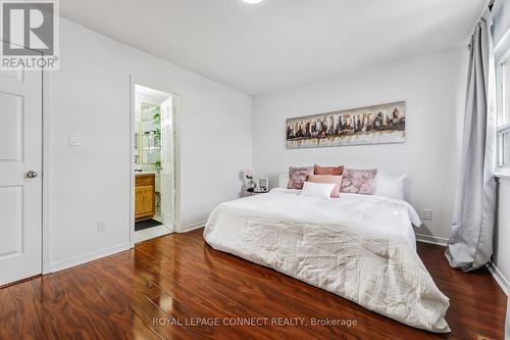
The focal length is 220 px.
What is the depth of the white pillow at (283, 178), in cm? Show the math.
Edge pixels: (284, 171), (282, 188)
Physical size ≈ 28.6 cm
Apparent size = √((284 - 282)² + (188 - 171)²) = 17 px
Distance = focal length × physical size / apparent size = 220 × 28.6 / 17 = 370.1 cm
